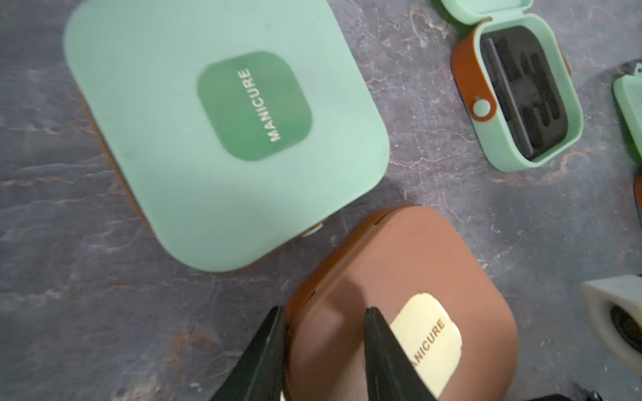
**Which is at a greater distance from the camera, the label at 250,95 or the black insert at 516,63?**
the black insert

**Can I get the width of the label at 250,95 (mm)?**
40 mm

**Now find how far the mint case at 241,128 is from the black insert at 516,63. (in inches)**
9.1 in

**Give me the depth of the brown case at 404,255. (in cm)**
10.7 cm

